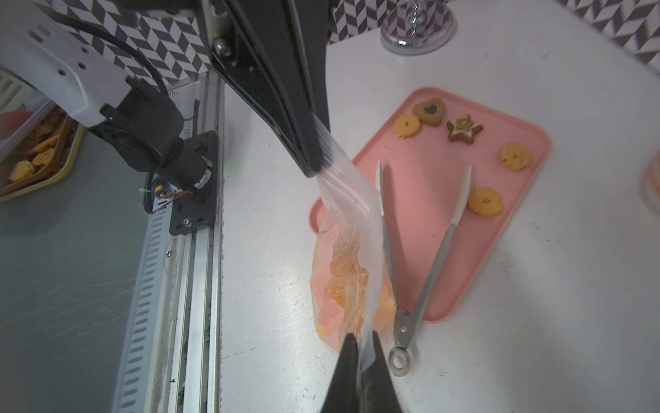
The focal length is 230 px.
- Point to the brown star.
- (465,126)
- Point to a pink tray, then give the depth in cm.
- (500,229), 28.3 cm
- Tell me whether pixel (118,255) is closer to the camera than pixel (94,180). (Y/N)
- Y
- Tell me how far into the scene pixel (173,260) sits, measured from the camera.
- Close to 34.2 cm.
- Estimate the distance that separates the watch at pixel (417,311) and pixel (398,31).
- I can't answer that: there isn't a watch in the photo.
